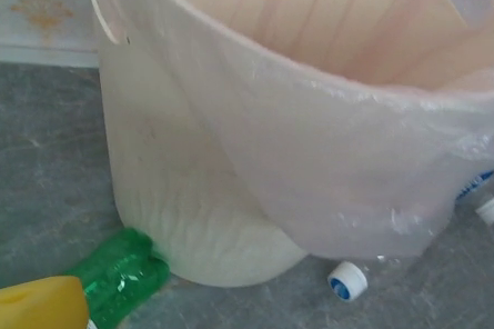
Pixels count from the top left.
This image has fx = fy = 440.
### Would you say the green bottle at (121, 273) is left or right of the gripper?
left

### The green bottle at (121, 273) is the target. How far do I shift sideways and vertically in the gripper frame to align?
Move the gripper 13.0 centimeters to the left and 16.2 centimeters down.

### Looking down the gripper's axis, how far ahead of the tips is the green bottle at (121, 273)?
17.6 centimeters more.

